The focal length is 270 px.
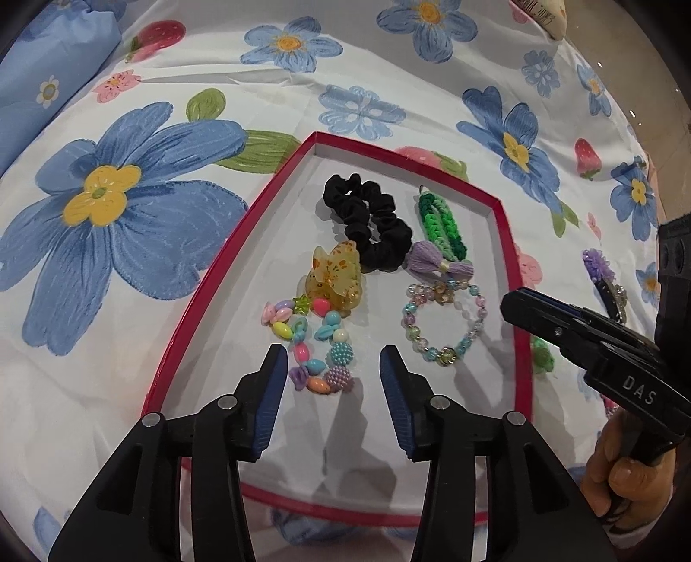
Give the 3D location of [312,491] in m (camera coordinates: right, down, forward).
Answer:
(-0.011, 0.109, 0.109)

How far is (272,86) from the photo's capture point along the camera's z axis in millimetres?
264

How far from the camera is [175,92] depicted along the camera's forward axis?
0.227m

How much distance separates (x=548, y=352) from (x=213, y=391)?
0.867ft

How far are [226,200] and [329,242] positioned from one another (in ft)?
0.281

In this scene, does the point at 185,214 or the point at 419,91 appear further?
the point at 419,91

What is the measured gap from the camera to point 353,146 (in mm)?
243

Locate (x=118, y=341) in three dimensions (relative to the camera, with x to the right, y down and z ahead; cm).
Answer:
(-12.4, 3.3, 11.5)

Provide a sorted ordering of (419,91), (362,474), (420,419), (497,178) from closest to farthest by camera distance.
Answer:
(420,419), (362,474), (497,178), (419,91)

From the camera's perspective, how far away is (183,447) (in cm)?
5.9

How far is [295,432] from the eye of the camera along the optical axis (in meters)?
0.125

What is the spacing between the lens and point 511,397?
0.149 metres

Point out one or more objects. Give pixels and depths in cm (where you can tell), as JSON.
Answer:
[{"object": "red-rimmed white tray", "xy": [197, 298], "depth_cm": 13.0}, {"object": "green braided band", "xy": [440, 225]}, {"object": "black scrunchie", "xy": [371, 225]}, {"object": "purple flower hair clip", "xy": [600, 276]}, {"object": "purple hair tie", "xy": [436, 261]}, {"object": "clear pastel bead bracelet", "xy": [445, 322]}]

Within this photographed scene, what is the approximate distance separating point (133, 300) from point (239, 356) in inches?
2.97

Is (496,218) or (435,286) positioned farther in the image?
(496,218)

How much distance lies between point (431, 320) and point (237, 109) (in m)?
0.291

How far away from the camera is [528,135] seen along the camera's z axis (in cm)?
37.2

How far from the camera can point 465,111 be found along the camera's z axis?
0.344m
